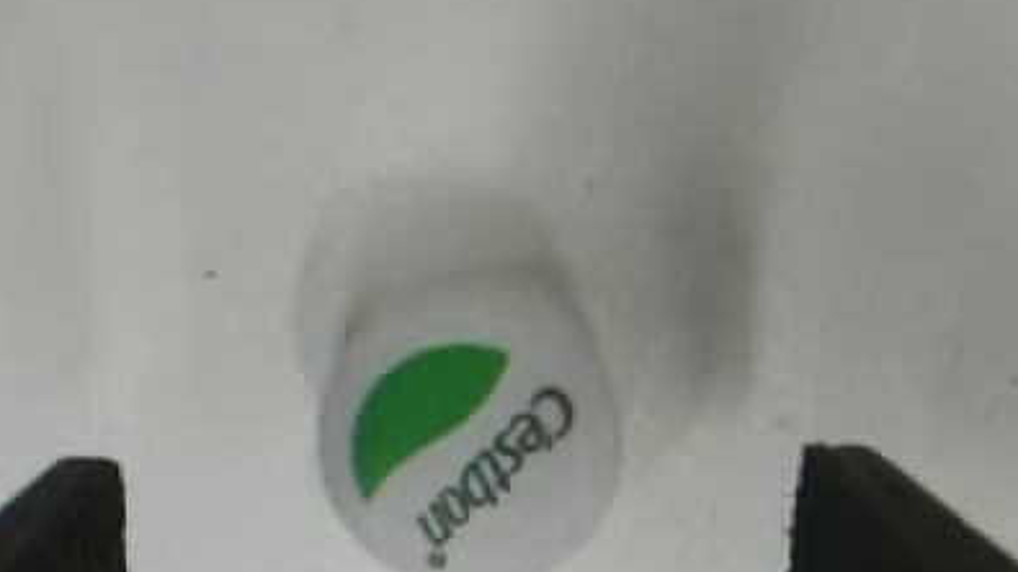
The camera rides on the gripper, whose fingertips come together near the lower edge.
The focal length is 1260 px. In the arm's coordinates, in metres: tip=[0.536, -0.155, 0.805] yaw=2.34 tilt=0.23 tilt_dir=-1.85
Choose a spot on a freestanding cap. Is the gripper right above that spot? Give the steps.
Freestanding cap: at (467, 447)
Spot straight below the gripper: (466, 536)
Gap right in the picture ≈ 0.001 m
Gap up in the picture ≈ 0.009 m
Picture right, in the arm's axes = (cos(yaw), sin(yaw)) = (cos(2.34), sin(2.34)) = (-0.696, 0.718)
Picture up, in the arm's axes = (-sin(yaw), cos(yaw)) = (-0.718, -0.696)
Move = gap right × picture right + gap up × picture up = 0.001 × (-0.696, 0.718) + 0.009 × (-0.718, -0.696) = (-0.007, -0.006) m
Target = tip + move = (0.536, -0.155) + (-0.007, -0.006) = (0.529, -0.161) m
Length of the move = √((-0.007)² + (-0.006)²) = 0.009 m
Lined up (within 0.02 m)? 0.009 < 0.02, so yes
